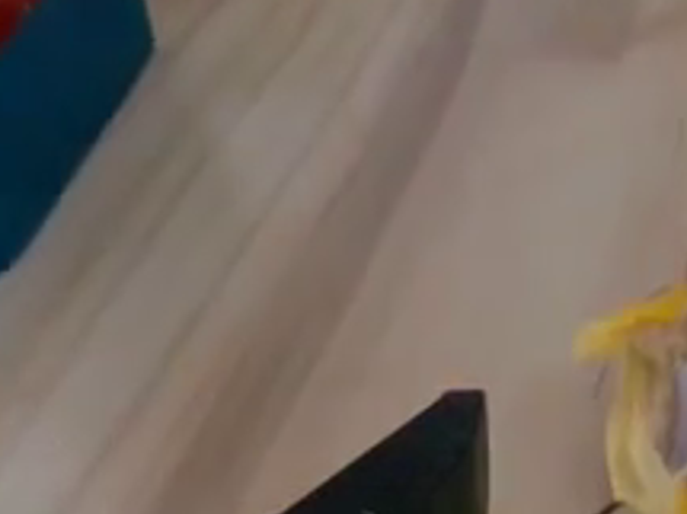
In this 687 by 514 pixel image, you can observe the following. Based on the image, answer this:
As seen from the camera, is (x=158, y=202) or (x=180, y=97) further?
(x=180, y=97)

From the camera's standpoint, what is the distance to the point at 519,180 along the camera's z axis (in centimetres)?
38.3

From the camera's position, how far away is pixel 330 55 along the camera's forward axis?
476 mm

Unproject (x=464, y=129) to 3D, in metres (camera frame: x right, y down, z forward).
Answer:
(0.049, -0.051, 0.413)

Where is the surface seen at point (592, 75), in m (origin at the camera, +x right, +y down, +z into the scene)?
(0.104, -0.076, 0.423)

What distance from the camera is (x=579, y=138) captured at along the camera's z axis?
39.3cm

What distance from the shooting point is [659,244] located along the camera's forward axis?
0.34 meters

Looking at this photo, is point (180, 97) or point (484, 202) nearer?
point (484, 202)

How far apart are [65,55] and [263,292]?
14.5 centimetres

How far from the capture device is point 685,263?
0.33 meters

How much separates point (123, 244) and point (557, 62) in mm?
189

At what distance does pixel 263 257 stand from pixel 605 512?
164mm

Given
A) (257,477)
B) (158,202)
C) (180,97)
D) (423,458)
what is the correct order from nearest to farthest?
(423,458) < (257,477) < (158,202) < (180,97)

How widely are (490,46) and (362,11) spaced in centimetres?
7.4

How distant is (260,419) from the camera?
32.7cm

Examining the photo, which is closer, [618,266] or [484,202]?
[618,266]

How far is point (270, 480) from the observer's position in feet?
1.01

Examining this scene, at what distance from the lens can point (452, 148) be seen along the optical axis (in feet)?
1.33

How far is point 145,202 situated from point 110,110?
0.07 metres

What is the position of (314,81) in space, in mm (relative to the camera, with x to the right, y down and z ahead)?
(-10, -76, 465)

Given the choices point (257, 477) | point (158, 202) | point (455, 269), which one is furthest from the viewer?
point (158, 202)

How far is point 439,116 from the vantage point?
16.71 inches

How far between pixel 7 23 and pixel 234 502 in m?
0.22
